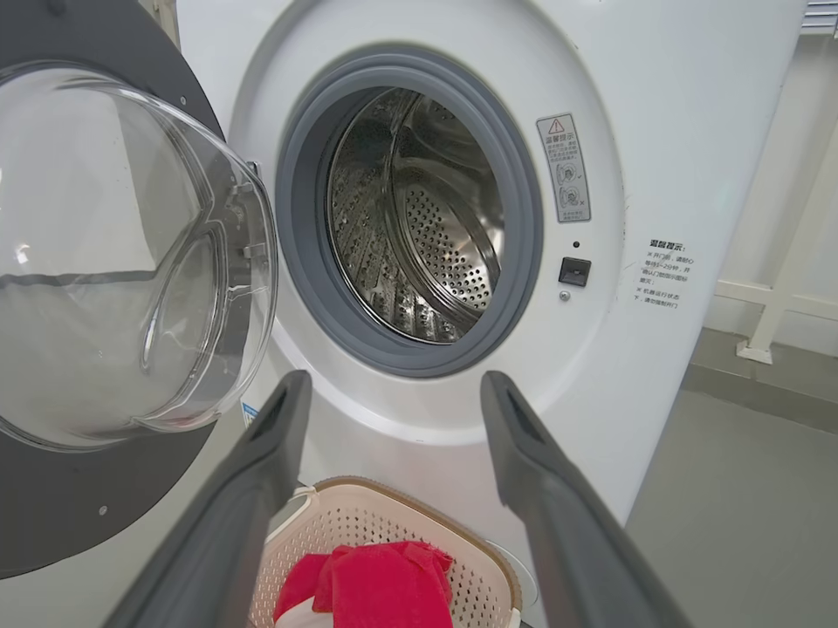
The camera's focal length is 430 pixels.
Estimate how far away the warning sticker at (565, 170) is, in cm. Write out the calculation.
Actual span: about 8.5 cm
Edge pixels: (554, 116), (577, 220)
Apparent span = sqrt((577 - 554)^2 + (220 - 116)^2) = 107 px
Depth = focal length * actual span / apparent span = 430 * 8.5 / 107 = 34.2 cm
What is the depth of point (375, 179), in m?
0.86
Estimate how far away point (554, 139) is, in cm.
34.2
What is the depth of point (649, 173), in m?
0.30
